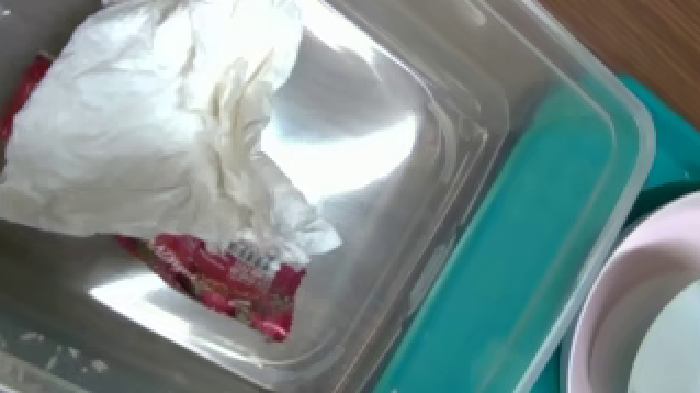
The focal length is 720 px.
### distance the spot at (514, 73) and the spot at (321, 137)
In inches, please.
3.5 in

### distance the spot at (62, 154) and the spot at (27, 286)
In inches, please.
3.0 in

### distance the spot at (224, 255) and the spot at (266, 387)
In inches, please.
3.3 in

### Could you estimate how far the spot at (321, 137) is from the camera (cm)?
32.3 cm

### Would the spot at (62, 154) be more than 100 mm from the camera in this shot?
Yes

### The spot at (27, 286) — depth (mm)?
291 mm

